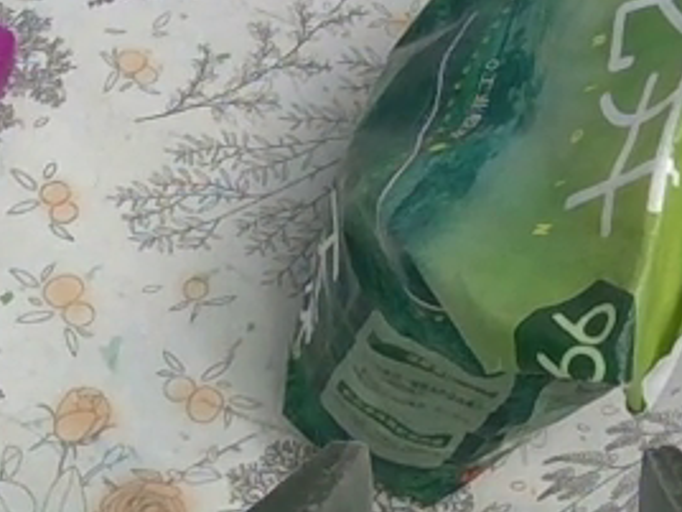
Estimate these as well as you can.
Question: How far is point (169, 39) from me, looking through this camera? A rough figure will do. Reply in plain English.
Answer: It's roughly 44 cm from the lens.

Question: How far apart are point (665, 164) and point (377, 327) in real space, point to point? A rough figure will do. Reply in plain English.
Answer: Looks like 10 cm.

Question: which one closer to camera, point (377, 327) or point (665, 164)? Reply in plain English.
Answer: Closer: point (665, 164)

Question: How far off is point (21, 375) from whoever took this picture? A rough figure will do. Reply in plain English.
Answer: Roughly 37 cm from the viewpoint.

Question: Identify whichever of point (141, 391) and point (367, 324) lies farther from the camera. Reply in plain English.
Answer: point (141, 391)

Question: Point (92, 47) is how far from the camera? A rough figure will do. Reply in plain English.
Answer: Around 43 cm.

